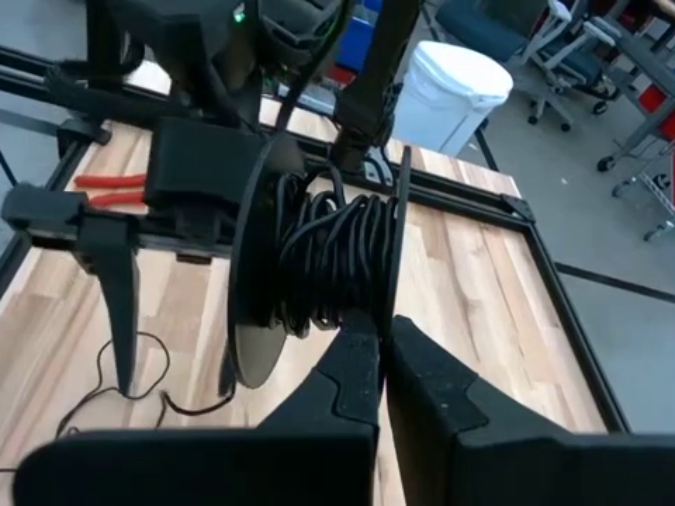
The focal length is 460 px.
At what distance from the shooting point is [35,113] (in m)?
1.63

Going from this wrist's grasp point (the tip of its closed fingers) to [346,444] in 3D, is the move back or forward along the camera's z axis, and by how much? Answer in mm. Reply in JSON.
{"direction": "back", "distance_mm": 74}

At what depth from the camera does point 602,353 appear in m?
1.95

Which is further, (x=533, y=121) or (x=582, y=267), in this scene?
(x=533, y=121)

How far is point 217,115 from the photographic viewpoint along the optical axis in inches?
10.40

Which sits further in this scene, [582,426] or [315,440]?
[582,426]

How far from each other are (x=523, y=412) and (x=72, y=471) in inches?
2.17

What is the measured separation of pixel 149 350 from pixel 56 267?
0.441 feet

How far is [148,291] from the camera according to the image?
488 millimetres

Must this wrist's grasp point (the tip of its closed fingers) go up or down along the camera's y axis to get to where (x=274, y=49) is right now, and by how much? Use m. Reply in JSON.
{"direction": "up", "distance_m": 0.138}

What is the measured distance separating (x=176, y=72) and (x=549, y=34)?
10.628ft

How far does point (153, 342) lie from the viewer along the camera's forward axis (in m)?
0.45

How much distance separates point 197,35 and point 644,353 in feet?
7.95

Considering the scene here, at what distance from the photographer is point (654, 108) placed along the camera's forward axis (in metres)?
3.14

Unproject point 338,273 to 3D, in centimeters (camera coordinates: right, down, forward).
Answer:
(0.0, 0.6, 13.5)

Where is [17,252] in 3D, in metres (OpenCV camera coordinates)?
(-0.328, -0.001, 0.463)

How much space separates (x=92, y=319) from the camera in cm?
44.5

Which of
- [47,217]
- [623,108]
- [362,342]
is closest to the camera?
[362,342]

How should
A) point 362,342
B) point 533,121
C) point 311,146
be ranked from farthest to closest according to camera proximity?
point 533,121, point 311,146, point 362,342

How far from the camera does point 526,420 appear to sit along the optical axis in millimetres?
61

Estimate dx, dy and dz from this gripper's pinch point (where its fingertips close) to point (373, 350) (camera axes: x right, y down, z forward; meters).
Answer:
(-0.004, -0.001, -0.026)

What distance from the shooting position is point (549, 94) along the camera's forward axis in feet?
11.41

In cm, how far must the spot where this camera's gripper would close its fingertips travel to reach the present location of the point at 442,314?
53.9

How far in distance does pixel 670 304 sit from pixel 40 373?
2874mm

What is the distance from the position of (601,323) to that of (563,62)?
2.06 metres

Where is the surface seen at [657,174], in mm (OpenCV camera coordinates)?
(2180, -531, 3076)
